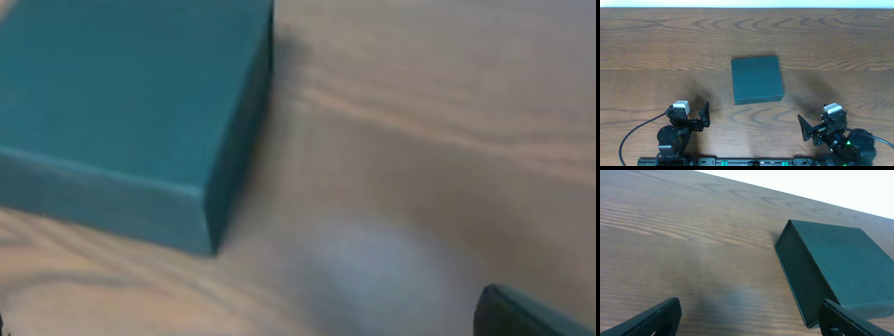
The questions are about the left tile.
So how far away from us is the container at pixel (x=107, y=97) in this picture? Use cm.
29.5 centimetres.
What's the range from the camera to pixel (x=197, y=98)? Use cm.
29.7 centimetres.
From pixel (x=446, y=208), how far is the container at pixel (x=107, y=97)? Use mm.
243 millimetres.
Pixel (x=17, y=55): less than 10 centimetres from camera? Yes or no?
No.
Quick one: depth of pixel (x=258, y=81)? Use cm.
35.3 centimetres.
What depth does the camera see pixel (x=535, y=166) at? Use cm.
38.5 centimetres.
